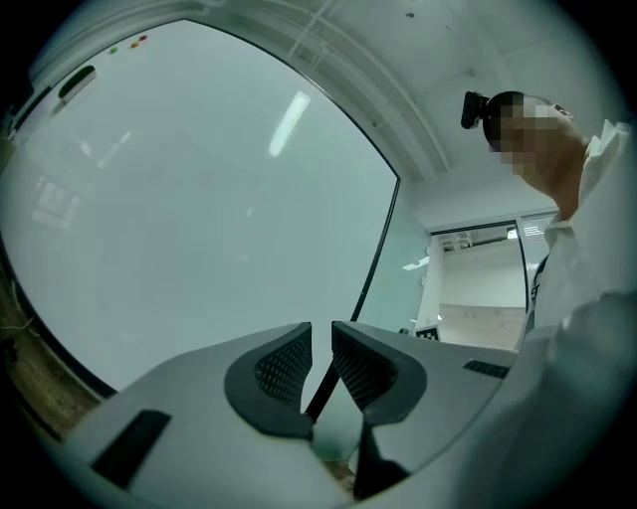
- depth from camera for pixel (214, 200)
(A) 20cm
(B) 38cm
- A
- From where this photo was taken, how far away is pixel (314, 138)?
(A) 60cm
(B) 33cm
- B
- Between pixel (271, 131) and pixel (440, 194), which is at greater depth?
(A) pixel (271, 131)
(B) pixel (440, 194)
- B
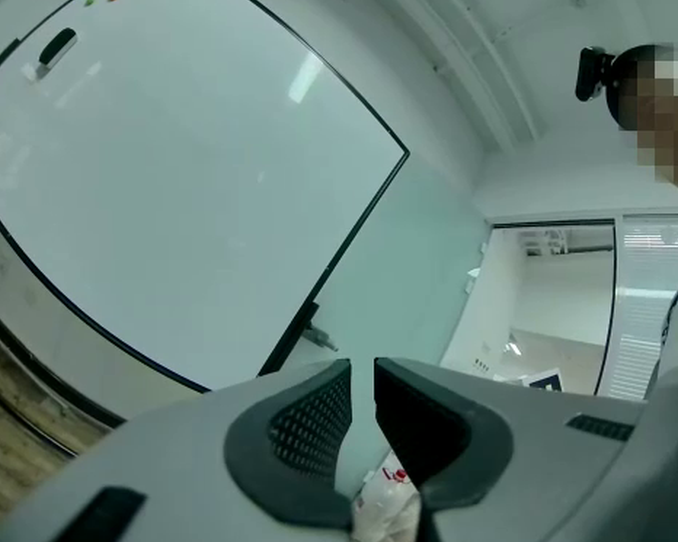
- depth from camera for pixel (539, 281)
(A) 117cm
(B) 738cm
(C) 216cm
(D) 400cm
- C
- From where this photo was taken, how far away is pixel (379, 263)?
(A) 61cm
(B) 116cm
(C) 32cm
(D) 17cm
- B
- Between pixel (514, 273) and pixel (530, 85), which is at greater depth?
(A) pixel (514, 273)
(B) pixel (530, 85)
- A
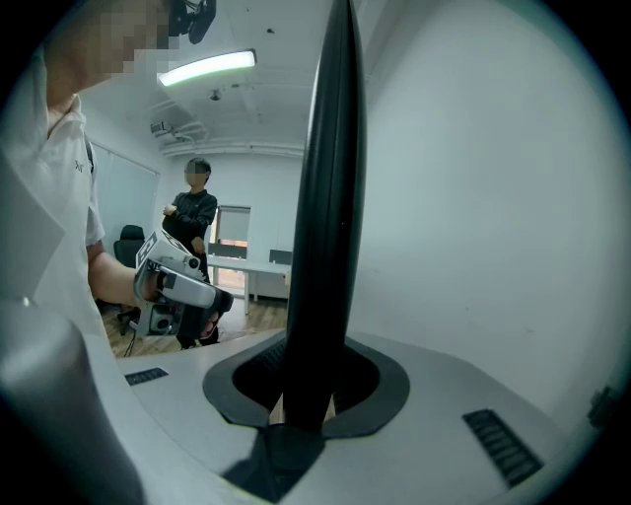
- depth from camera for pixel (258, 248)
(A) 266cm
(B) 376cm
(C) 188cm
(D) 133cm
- A
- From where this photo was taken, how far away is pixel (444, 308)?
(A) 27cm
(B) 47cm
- B
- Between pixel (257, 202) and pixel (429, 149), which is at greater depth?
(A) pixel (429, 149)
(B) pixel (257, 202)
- B
